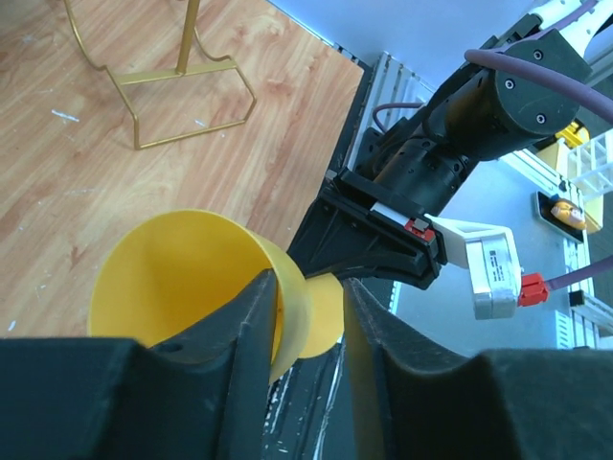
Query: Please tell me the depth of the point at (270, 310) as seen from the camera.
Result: The camera is 10.1 cm from the point at (270, 310).
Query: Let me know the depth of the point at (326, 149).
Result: Maybe 55.5 cm.
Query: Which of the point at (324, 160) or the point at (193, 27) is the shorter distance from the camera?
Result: The point at (193, 27) is the nearer one.
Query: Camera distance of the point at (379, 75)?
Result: About 68.6 cm.
